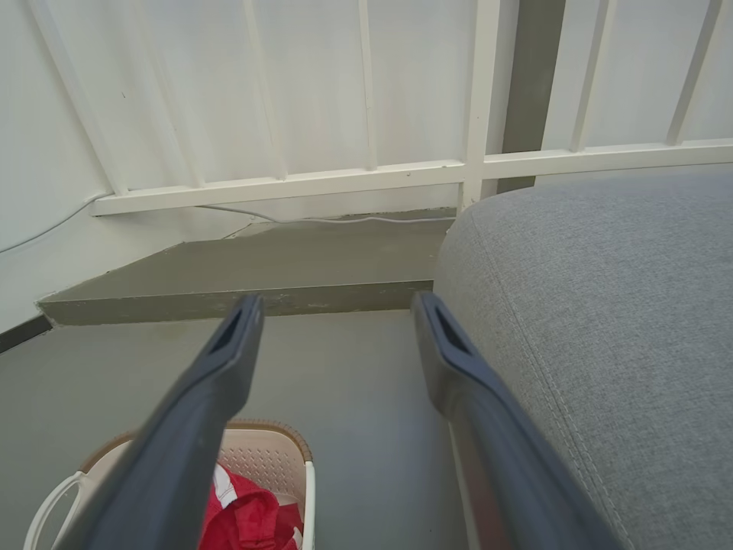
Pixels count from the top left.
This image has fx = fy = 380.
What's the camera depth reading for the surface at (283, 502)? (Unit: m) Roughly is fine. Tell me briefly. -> Looks like 0.46 metres.
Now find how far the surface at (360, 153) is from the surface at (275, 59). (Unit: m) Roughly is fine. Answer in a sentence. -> The distance is about 0.30 metres.
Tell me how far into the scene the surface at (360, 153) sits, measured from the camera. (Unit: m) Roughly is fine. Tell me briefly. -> Estimated at 0.98 metres.
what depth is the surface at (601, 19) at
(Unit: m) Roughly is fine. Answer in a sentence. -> It's roughly 0.64 metres from the lens.
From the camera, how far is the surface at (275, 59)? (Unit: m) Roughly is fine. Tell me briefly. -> Maybe 0.85 metres.
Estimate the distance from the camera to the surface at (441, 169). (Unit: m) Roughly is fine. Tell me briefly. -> Around 0.77 metres.
